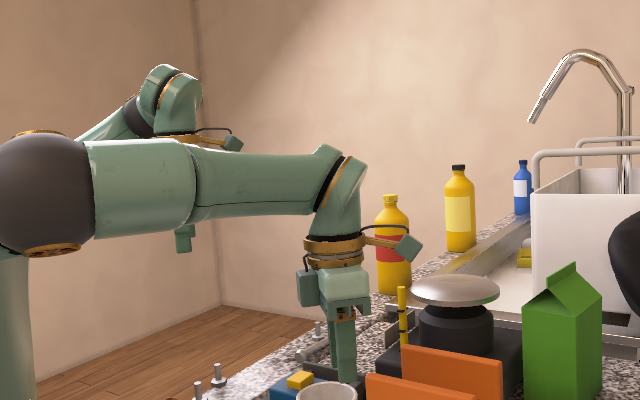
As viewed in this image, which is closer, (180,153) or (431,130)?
(180,153)

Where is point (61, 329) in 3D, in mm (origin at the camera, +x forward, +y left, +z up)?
(3150, 1518, -760)

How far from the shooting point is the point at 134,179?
0.401m

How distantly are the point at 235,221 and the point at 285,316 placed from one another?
79.8 centimetres

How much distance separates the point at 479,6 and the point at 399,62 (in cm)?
52.5

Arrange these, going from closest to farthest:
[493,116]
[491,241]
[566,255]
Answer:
1. [566,255]
2. [491,241]
3. [493,116]

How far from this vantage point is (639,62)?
244.6 cm

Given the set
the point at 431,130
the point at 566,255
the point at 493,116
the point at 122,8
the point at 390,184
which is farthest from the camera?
the point at 122,8

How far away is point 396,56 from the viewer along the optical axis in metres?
3.111

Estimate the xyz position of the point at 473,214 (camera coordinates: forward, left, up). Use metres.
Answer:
(1.586, -0.454, -0.043)

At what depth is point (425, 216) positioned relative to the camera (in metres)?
3.150

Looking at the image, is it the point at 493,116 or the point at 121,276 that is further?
the point at 121,276

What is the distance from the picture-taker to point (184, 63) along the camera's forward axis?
3.892 meters

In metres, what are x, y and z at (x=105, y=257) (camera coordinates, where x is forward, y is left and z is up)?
(3.382, 1.352, -0.363)

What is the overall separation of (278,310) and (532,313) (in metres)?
3.329

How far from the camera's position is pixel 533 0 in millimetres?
2659

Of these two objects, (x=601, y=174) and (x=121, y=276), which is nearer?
(x=601, y=174)

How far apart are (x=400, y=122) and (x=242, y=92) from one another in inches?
49.38

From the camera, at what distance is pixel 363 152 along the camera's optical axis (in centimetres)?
332.5

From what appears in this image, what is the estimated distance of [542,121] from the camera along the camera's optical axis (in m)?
2.714

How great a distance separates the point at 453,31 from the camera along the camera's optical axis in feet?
9.528

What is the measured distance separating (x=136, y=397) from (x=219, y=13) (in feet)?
8.491

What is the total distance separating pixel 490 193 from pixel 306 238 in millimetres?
2484
